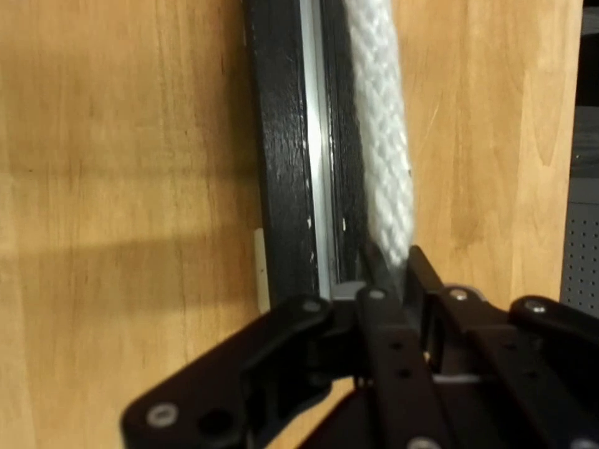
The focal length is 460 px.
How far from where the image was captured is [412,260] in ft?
0.500

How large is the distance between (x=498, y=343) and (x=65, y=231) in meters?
0.238

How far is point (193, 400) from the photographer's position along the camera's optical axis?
0.087 m

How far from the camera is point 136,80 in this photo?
0.867 feet

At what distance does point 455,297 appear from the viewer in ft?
0.410

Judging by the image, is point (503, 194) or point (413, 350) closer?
point (413, 350)

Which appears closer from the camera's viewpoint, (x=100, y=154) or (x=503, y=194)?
(x=100, y=154)

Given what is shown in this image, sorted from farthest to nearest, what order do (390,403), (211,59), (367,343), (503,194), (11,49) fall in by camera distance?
(503,194)
(211,59)
(11,49)
(367,343)
(390,403)

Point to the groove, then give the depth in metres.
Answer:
(318,143), 0.254 metres

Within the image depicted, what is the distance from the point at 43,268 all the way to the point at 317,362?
200 mm

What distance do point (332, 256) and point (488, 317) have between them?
154mm

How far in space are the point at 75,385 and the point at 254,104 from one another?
7.60 inches

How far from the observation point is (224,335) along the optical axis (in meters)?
0.307

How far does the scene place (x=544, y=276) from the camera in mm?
439

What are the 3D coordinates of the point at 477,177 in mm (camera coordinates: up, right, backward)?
(40, 151, -386)

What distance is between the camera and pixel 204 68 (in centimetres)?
28.0

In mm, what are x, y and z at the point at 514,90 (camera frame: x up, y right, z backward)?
(116, 185, -391)

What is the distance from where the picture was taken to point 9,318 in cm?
25.2
